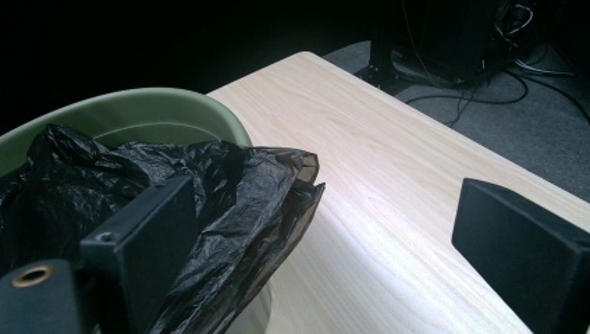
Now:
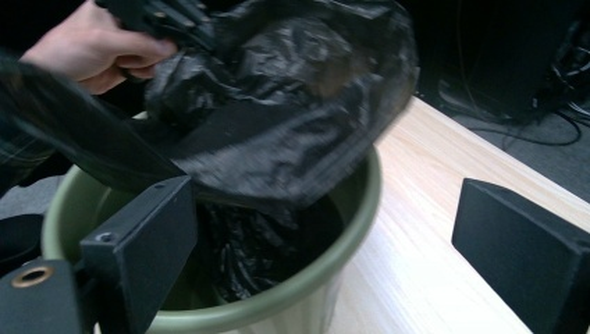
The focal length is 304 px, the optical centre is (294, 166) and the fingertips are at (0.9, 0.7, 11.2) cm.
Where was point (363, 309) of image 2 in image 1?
[299, 311]
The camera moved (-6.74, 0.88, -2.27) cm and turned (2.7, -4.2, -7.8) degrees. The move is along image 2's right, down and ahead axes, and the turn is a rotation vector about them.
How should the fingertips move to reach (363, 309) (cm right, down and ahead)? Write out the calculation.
Match in image 1: (299, 311)
Lens distortion: small
Without the rotation = (299, 311) rotated by (-2.7, 4.2, 7.8) degrees = (300, 330)
Parallax in x = 300 - 363 = -63 px
Pixels from centre = 300 - 294 = 6 px
Depth = (focal length * move right - pixels from centre * move ahead) / parallax = (304 * (-6.74) - 6 * (-2.27)) / (-63) = (-2048.96 - (-13.62)) / (-63) = -2035.34 / (-63) = 32.3 cm
Right of the camera ≈ 7.4 cm
Down from the camera ≈ 15.4 cm
From the fingertips = (right, down, depth) - fingertips = (7.4, 15.4, 32.3) - (0.9, 0.7, 11.2) = (6.5, 14.7, 21.1) cm
Would the fingertips close on that exact spot? no
